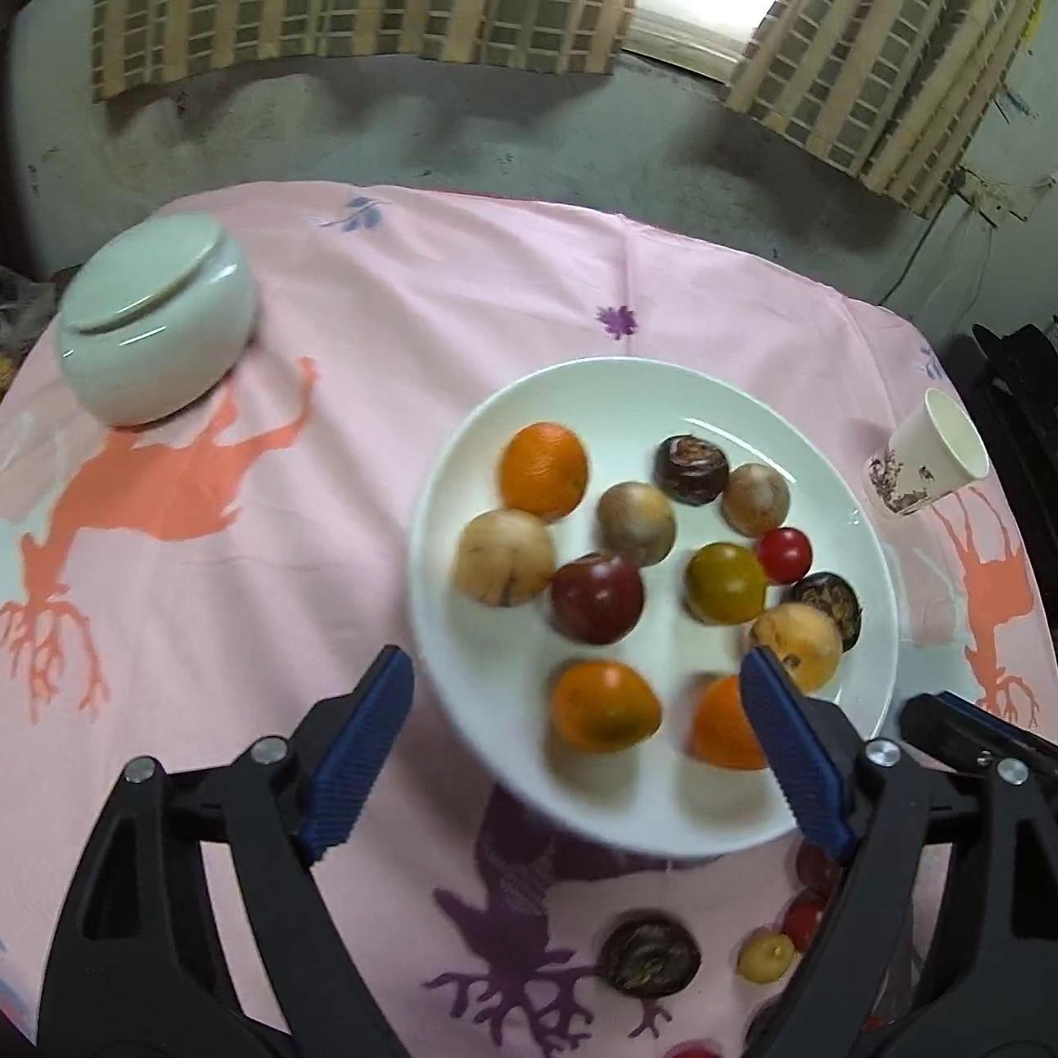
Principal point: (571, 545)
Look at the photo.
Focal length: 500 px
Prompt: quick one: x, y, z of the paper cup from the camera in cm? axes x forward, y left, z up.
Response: (26.5, -23.1, 4.0)

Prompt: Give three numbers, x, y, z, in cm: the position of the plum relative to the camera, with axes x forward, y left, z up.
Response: (19.6, -0.9, -3.2)

